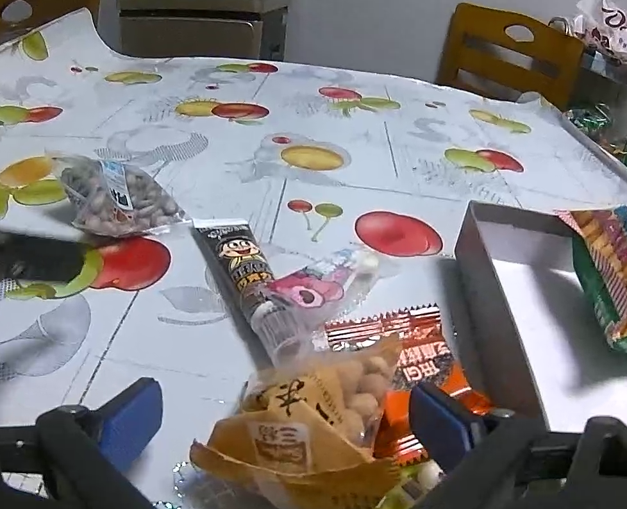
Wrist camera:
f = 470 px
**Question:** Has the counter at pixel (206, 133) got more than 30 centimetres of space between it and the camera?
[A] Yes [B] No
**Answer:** [A]

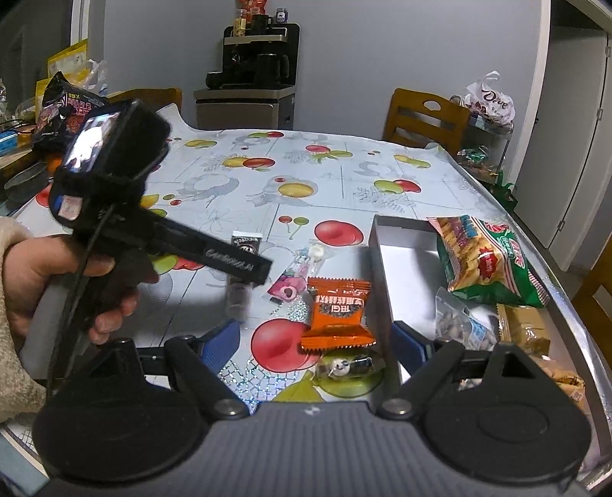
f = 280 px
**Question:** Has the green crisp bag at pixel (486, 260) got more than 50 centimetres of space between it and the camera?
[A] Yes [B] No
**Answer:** [B]

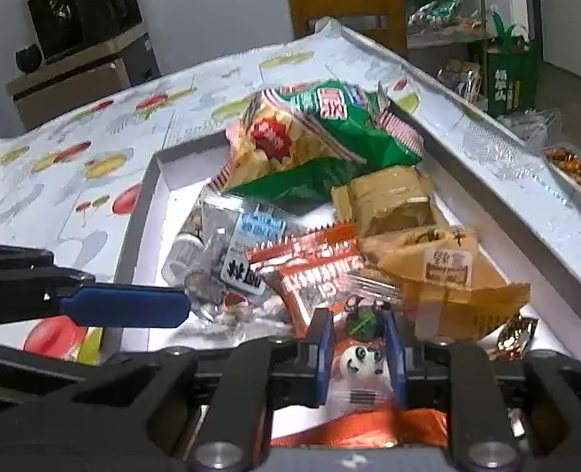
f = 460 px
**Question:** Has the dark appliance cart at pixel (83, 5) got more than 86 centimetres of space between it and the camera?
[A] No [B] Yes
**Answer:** [B]

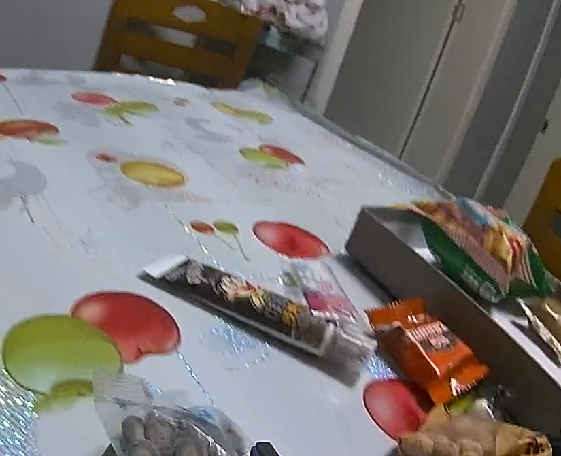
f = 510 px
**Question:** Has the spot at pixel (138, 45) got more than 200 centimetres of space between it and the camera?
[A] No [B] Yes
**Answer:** [A]

